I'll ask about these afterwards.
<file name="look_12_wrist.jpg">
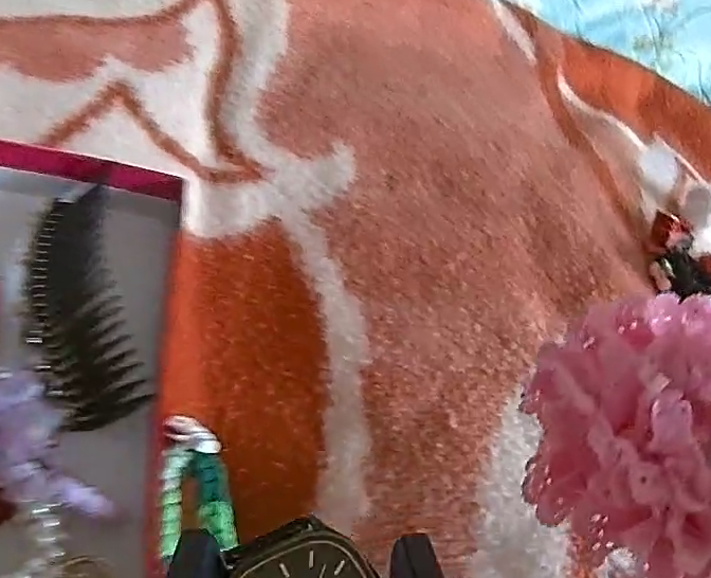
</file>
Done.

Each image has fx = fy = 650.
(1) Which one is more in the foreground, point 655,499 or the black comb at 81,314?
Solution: Point 655,499
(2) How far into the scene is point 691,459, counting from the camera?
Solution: Approx. 5.7 inches
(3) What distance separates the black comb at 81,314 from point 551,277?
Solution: Approx. 10.8 inches
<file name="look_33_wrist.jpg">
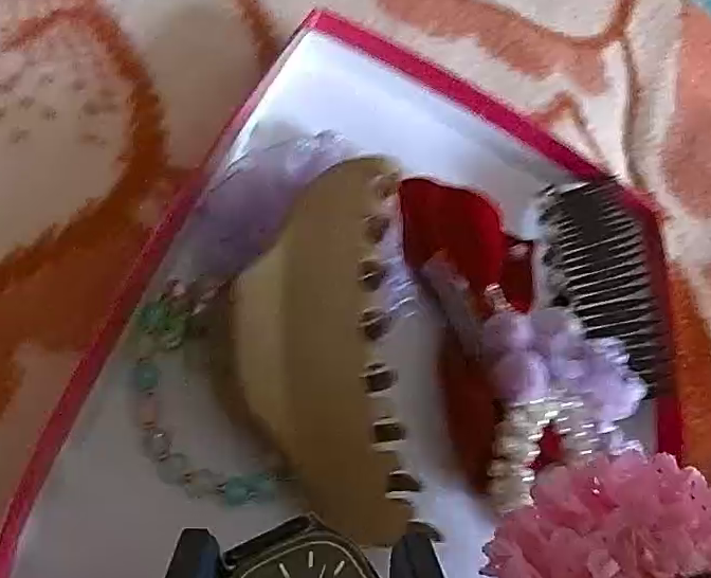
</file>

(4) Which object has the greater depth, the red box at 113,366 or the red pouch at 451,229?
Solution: The red pouch
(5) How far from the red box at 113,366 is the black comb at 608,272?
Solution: Approx. 8.5 inches
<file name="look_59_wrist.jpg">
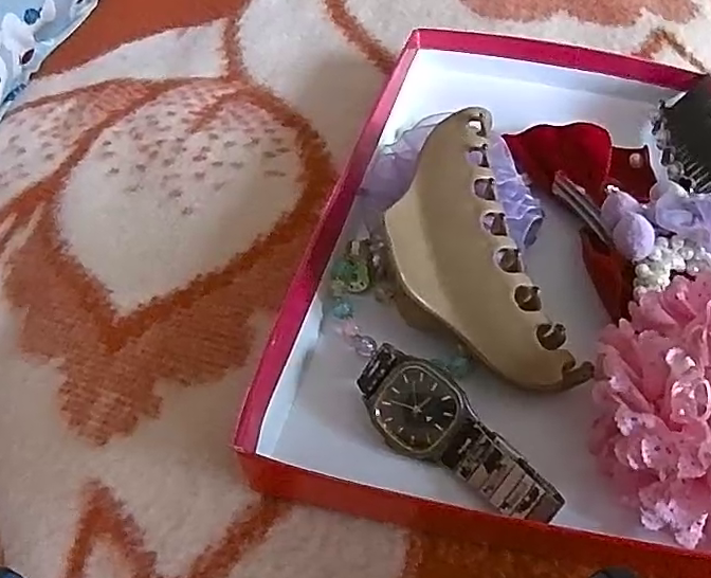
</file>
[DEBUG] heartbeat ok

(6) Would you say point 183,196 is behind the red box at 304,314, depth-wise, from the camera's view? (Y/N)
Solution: Y
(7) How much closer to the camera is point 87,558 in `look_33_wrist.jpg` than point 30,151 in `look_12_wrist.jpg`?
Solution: 5.1 inches
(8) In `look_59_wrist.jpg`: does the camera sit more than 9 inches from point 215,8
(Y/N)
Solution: Y
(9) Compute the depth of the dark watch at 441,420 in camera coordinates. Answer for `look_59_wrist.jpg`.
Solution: Approx. 8.3 inches
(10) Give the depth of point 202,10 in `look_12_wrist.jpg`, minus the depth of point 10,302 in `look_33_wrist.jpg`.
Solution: 10.1 inches
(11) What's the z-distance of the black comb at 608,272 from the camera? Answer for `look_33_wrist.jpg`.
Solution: Approx. 11.1 inches
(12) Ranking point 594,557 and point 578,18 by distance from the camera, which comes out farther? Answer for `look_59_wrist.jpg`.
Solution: Point 578,18
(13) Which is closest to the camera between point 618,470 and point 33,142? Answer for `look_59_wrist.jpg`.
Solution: Point 618,470
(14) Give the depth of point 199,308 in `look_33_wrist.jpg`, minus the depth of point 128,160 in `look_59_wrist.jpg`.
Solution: -6.0 inches
